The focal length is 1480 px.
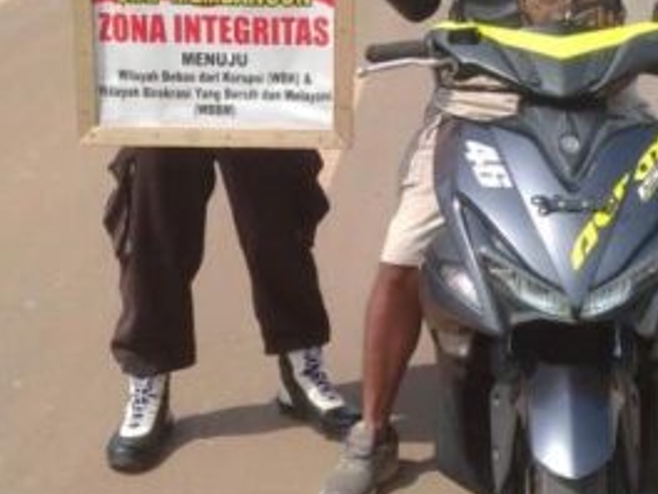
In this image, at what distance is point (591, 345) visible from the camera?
9.13 feet

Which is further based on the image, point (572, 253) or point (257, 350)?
point (257, 350)

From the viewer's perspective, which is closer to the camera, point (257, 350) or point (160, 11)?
point (160, 11)

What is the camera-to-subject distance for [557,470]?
2673 mm

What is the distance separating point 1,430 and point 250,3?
1296 millimetres

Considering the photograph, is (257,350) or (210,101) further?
(257,350)

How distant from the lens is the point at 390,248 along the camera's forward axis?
10.7 ft

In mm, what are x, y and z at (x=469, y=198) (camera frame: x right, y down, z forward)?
(272, -94, 2856)

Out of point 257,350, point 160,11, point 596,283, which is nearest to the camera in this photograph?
point 596,283

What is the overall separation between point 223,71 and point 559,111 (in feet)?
3.31

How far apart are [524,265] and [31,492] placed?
4.93 feet

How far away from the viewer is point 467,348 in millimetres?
2977

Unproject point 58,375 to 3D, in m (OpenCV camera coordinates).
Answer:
(-0.76, 0.36, 4.28)

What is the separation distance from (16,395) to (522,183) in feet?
6.19

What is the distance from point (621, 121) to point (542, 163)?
207mm

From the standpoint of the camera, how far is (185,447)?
153 inches

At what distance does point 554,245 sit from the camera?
270 cm

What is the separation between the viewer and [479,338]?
2.97 meters

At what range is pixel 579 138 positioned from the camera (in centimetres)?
284

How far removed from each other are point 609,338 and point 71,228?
3167 mm

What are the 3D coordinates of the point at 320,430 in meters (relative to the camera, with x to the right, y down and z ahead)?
(-0.02, 0.48, 3.98)

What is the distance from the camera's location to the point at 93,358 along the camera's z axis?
440cm

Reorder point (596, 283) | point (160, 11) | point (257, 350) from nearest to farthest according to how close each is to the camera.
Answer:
point (596, 283), point (160, 11), point (257, 350)
